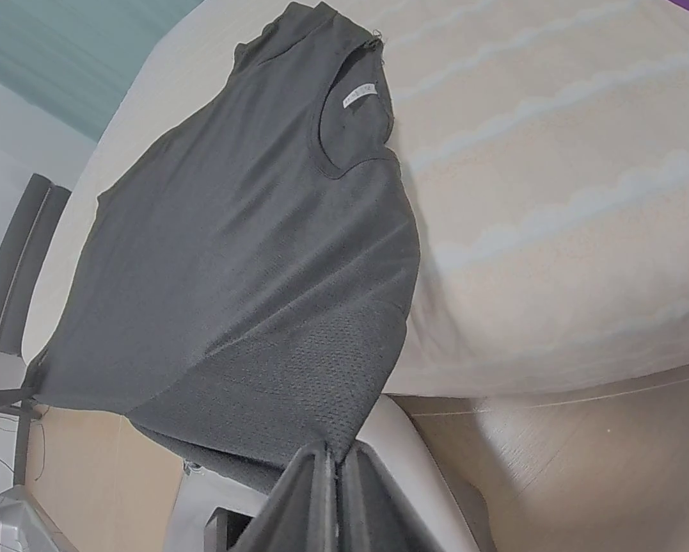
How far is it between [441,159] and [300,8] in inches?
15.54

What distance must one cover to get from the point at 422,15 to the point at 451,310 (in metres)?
0.29

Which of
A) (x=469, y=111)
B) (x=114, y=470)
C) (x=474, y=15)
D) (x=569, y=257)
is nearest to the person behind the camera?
(x=569, y=257)

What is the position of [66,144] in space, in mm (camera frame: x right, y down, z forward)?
(-2079, -991, 1901)

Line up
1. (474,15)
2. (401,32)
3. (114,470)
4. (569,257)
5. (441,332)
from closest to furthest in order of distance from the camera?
(569,257) < (441,332) < (474,15) < (401,32) < (114,470)

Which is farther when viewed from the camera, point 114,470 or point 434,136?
point 114,470

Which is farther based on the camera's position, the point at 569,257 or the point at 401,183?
the point at 401,183

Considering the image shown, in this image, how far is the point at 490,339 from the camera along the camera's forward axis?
6.95 inches

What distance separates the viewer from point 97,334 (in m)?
0.37

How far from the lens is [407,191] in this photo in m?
0.21

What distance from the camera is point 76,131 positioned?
6.522 feet

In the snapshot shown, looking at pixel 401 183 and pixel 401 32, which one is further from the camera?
pixel 401 32

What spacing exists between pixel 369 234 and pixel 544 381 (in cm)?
15.7

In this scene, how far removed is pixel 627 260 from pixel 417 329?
0.12 m

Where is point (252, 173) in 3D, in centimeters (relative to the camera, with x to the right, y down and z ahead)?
(-8.1, -9.1, 28.0)

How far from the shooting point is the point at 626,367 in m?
0.18

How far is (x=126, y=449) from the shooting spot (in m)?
0.96

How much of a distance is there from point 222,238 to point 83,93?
8.434 feet

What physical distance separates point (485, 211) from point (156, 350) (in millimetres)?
293

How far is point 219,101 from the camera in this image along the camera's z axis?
1.313 ft

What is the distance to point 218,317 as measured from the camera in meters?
0.24

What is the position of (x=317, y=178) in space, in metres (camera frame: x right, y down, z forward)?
(-0.019, -0.070, 0.232)

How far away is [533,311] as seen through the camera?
161mm
